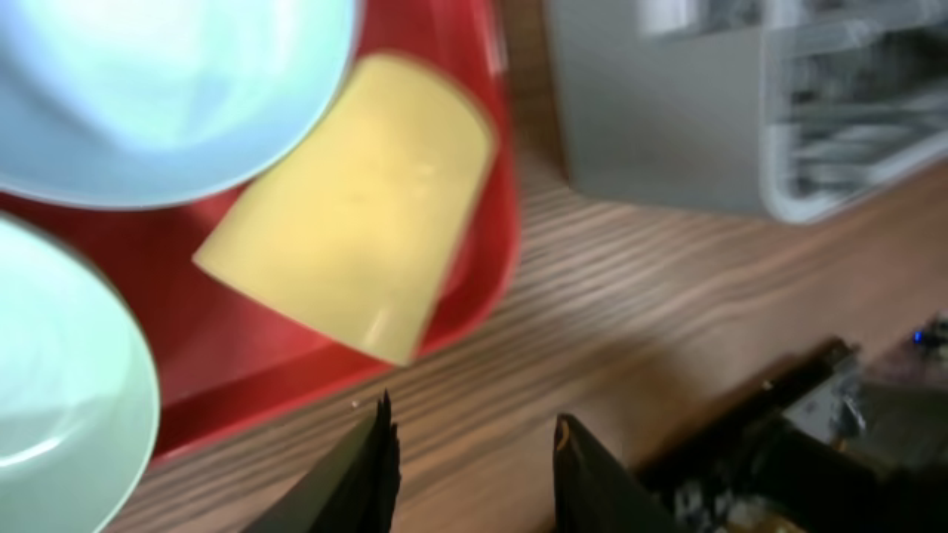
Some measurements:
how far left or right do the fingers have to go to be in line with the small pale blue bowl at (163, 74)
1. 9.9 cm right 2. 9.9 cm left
2.
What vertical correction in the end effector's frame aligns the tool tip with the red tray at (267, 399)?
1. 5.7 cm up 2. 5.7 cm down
2.
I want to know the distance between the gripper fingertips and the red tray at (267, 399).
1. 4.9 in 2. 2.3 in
1.
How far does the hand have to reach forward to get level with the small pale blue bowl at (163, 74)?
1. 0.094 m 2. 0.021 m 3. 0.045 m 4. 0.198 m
1.
